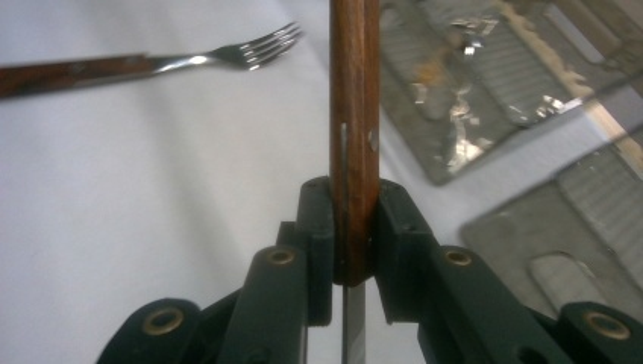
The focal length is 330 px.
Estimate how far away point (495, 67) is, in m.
0.34
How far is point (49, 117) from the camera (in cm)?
17.2
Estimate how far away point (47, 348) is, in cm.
13.1
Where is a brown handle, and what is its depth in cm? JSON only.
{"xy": [25, 79], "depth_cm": 16.7}
